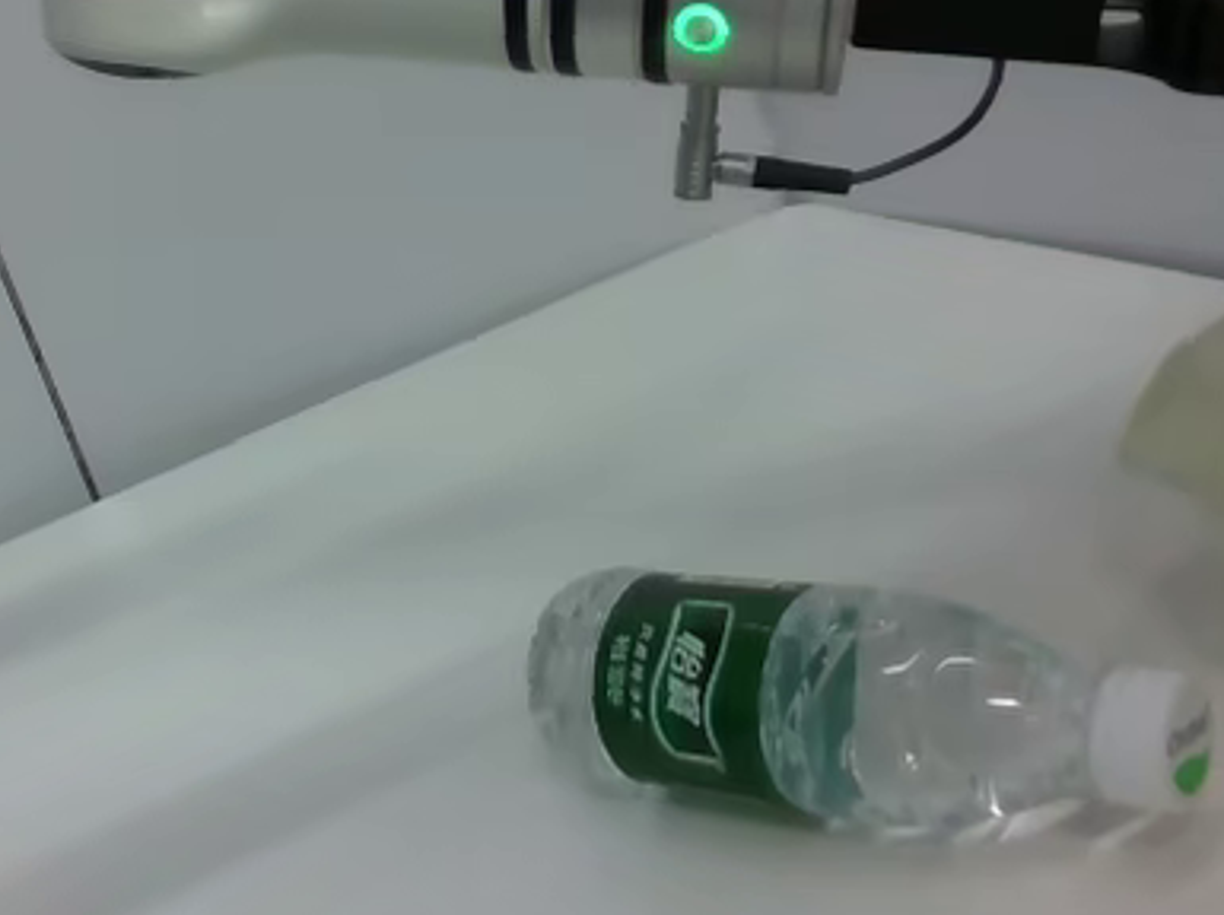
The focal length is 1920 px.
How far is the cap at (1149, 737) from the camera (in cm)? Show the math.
Actual size ≈ 3.1 cm
Endpoints: (1149, 671), (1149, 808)
Size in the image = 808 - 671 = 137 px
Distance = focal length × actual size / size in the image = 1920 × 3.1 / 137 = 43.4 cm
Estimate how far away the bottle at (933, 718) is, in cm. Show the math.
Actual size ≈ 17.7 cm
Endpoints: (533, 662), (1210, 758)
Size in the image = √((1210 - 533)² + (758 - 662)²) = 684 px
Distance = focal length × actual size / size in the image = 1920 × 17.7 / 684 = 49.7 cm
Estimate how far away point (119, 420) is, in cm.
96.8
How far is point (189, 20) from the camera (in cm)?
49.6
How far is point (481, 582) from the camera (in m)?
0.72
